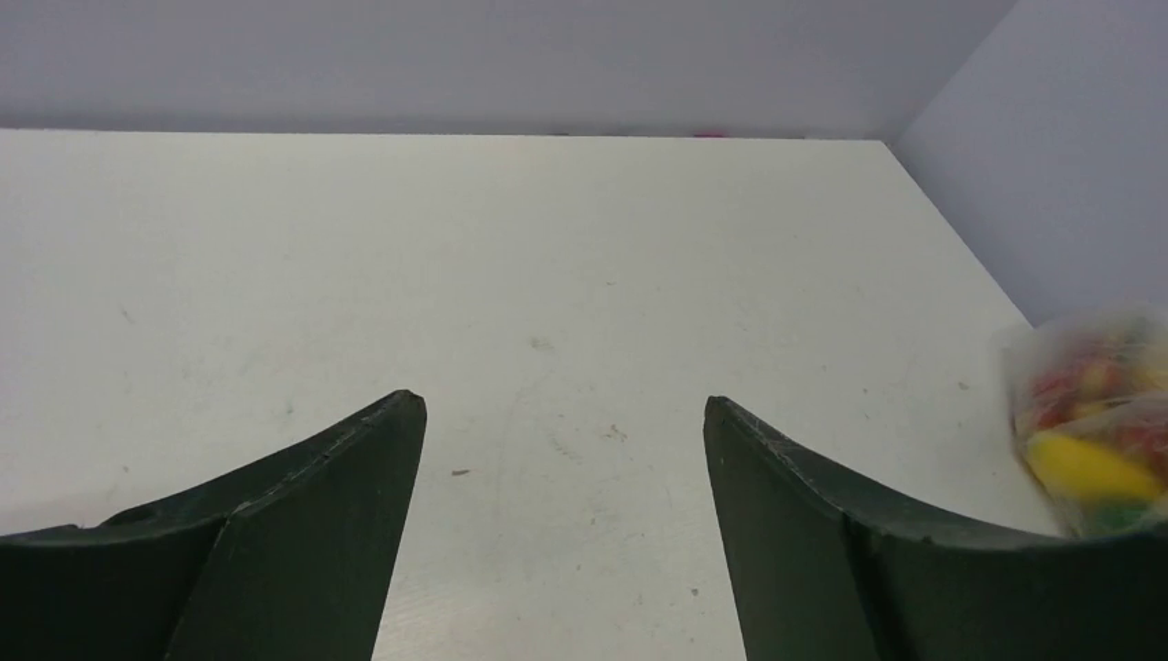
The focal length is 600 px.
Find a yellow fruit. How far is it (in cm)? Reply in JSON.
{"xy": [1088, 474], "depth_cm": 53.1}
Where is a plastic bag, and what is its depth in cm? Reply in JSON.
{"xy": [1088, 364], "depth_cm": 57.2}
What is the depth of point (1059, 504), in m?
0.55
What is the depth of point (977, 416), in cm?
60.0
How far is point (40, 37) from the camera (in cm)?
43.0
